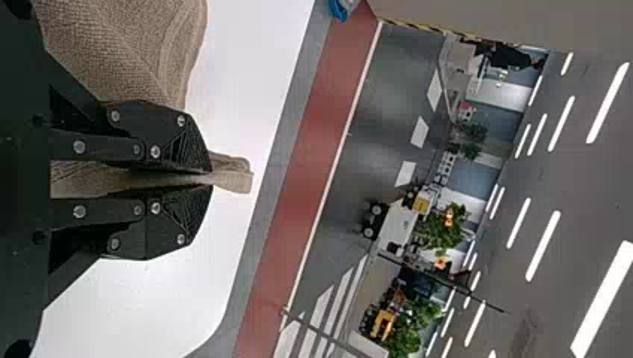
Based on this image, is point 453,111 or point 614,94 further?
point 453,111

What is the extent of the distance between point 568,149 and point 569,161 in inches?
18.99

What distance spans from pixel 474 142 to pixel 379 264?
839.0 cm

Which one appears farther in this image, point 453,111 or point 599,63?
point 453,111

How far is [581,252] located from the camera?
3.894 m

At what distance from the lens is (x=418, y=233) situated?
8312 millimetres

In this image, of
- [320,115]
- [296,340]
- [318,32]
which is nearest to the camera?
[318,32]

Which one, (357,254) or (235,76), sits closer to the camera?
(235,76)

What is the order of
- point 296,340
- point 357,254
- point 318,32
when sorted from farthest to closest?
point 357,254, point 296,340, point 318,32

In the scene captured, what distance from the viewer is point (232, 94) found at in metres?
0.346

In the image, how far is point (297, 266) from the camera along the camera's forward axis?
3103mm

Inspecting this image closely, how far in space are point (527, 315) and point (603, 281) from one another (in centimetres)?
197.4

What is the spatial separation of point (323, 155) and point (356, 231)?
8.321 feet

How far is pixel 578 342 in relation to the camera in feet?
10.404

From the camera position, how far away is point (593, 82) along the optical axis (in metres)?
6.152

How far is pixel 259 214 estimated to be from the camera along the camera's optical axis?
6.830 feet

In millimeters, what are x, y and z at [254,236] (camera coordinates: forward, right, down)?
(2133, -440, 387)

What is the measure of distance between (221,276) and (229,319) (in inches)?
80.11

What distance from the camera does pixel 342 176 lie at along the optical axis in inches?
134.96

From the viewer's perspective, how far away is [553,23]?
73.74 inches

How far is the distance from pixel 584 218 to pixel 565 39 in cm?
323.2

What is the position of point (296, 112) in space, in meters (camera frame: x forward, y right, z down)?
(2.069, -0.160, -0.416)

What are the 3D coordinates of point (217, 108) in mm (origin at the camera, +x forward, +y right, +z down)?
(334, -108, -72)
